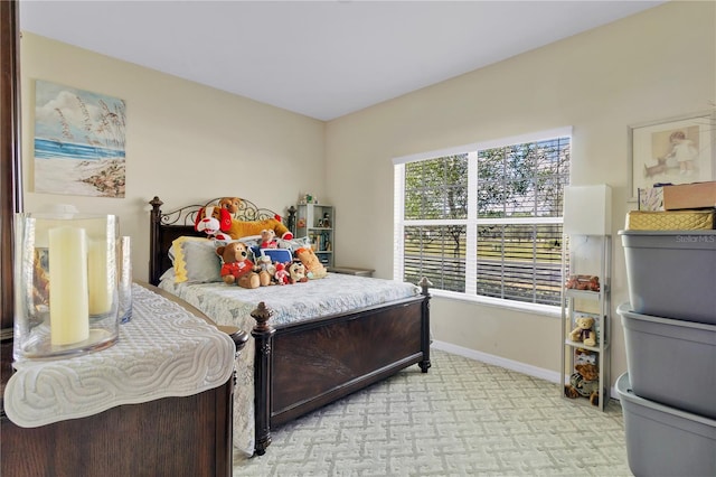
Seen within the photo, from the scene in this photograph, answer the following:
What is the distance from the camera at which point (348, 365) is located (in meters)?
2.37

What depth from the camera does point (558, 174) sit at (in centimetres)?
291

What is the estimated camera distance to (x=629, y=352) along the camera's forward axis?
1.66 m

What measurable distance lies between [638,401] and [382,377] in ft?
4.99

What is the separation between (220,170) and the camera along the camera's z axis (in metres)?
3.76

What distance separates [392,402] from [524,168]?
88.2 inches

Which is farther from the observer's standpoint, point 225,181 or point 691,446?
point 225,181

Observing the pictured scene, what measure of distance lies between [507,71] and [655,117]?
1.19 meters

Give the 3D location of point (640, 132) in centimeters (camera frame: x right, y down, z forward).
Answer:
(195, -73, 243)

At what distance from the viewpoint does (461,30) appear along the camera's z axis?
2654 mm

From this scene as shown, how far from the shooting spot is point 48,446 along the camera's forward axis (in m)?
0.49

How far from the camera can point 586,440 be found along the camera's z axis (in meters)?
2.01

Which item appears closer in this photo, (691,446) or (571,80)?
(691,446)

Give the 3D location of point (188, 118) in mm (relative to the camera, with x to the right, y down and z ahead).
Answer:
(-1699, -1205, 3518)

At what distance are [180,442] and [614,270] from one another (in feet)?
9.45

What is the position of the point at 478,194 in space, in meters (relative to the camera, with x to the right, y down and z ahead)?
(1.16, -0.43, 3.39)

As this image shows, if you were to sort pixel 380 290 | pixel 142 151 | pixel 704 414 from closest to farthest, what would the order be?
pixel 704 414 < pixel 380 290 < pixel 142 151

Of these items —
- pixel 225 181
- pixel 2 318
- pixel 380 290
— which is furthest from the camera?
pixel 225 181

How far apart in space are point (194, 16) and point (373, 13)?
4.17ft

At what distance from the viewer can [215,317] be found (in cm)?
217

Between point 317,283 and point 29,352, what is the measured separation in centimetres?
244

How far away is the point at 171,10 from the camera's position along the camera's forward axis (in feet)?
8.00

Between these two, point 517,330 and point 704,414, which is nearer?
point 704,414
